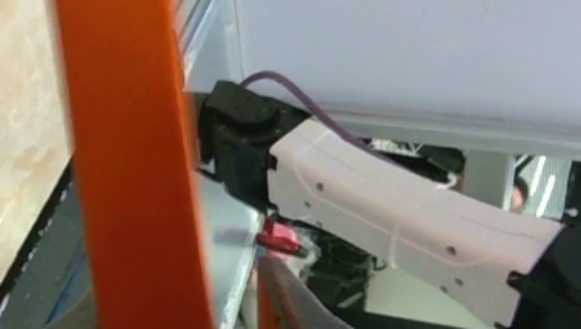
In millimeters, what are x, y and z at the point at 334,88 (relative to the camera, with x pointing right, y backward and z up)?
(56, -927, 103)

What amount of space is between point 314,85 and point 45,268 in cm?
55.7

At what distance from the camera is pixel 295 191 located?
496mm

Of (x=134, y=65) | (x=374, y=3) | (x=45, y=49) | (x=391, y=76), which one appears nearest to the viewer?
(x=134, y=65)

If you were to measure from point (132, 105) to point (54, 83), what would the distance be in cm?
38.6

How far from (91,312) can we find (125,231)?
25 millimetres

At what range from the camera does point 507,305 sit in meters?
0.42

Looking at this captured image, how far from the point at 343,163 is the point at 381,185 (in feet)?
0.11

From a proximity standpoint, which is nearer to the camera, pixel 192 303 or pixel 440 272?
pixel 192 303

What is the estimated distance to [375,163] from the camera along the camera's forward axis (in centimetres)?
49.5

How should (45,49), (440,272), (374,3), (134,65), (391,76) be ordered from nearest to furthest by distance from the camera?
1. (134,65)
2. (45,49)
3. (440,272)
4. (374,3)
5. (391,76)

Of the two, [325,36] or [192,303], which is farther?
[325,36]

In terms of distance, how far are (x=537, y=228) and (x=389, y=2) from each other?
1.483 feet

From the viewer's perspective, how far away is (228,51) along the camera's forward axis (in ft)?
2.77

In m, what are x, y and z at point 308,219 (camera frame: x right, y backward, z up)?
(0.011, -0.502, -0.041)

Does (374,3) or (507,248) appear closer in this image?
(507,248)

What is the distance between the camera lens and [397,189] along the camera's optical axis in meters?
0.47

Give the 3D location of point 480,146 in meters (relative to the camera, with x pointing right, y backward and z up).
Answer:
(0.245, -0.916, 0.023)

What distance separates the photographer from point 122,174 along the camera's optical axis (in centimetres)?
8.0

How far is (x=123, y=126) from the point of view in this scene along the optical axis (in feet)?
0.26

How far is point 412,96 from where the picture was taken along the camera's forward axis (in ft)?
2.99

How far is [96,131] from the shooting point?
0.08m

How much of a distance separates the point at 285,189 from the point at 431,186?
0.341ft
